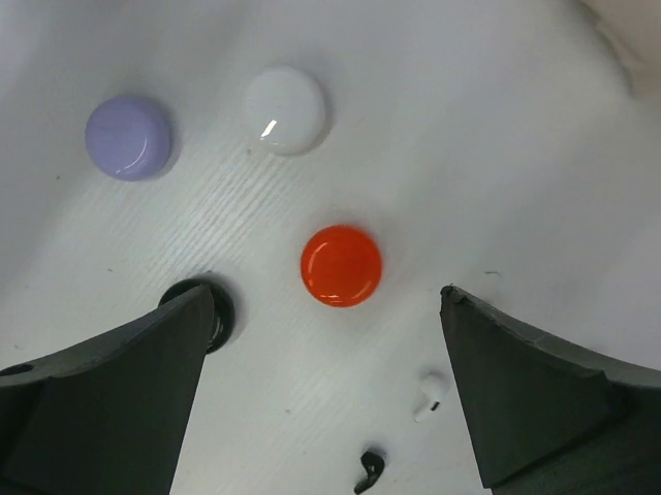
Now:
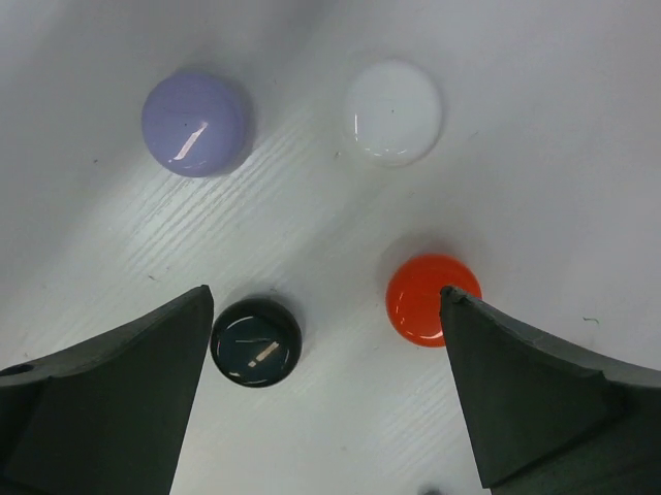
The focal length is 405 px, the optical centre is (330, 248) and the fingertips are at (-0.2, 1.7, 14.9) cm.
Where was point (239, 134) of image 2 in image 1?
[163, 142]
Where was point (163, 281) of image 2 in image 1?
[120, 272]
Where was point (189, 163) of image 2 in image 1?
[128, 170]
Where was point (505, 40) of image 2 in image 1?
[379, 37]
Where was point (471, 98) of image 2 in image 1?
[354, 89]
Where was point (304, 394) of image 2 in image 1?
[244, 360]
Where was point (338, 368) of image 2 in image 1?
[270, 335]
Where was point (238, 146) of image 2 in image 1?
[165, 153]
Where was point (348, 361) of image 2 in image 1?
[278, 328]
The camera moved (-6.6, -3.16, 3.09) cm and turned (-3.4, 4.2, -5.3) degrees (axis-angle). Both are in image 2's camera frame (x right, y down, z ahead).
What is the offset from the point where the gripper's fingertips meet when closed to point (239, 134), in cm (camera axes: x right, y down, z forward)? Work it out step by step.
Match in image 1: (163, 142)
Lens distortion: small
Corrected for the turn = (163, 142) rotated by (3.4, -4.2, 5.3) degrees = (136, 95)
Disparity in x = 136 - 239 = -103 px
Pixels from centre = 136 - 330 = -194 px
Depth = (focal length * move right - pixels from centre * move ahead) / disparity = (405 * (-6.6) - (-194) * 3.09) / (-103) = (-2673 - (-599.46)) / (-103) = -2073.54 / (-103) = 20.1 cm
Right of the camera = (x - centre x) * depth / focal length = (239 - 330) * 20.1 / 405 = -4.5 cm
Down from the camera = (y - centre y) * depth / focal length = (134 - 248) * 20.1 / 405 = -5.7 cm
From the fingertips = (right, down, depth) - fingertips = (-4.5, -5.7, 20.1) - (-0.2, 1.7, 14.9) = (-4.3, -7.4, 5.2) cm
Is that point where the fingertips would close? no
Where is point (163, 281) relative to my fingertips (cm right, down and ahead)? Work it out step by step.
Match in image 1: (120, 272)
Lens distortion: small
Corrected for the turn = (120, 272) rotated by (3.4, -4.2, 5.3) degrees = (81, 227)
Disparity in x = 81 - 163 = -82 px
Pixels from centre = 81 - 330 = -249 px
Depth = (focal length * move right - pixels from centre * move ahead) / disparity = (405 * (-6.6) - (-249) * 3.09) / (-82) = (-2673 - (-769.41)) / (-82) = -1903.59 / (-82) = 23.2 cm
Right of the camera = (x - centre x) * depth / focal length = (163 - 330) * 23.2 / 405 = -9.6 cm
Down from the camera = (y - centre y) * depth / focal length = (281 - 248) * 23.2 / 405 = 1.9 cm
From the fingertips = (right, down, depth) - fingertips = (-9.6, 1.9, 23.2) - (-0.2, 1.7, 14.9) = (-9.4, 0.2, 8.3) cm
Is that point where the fingertips would close? no
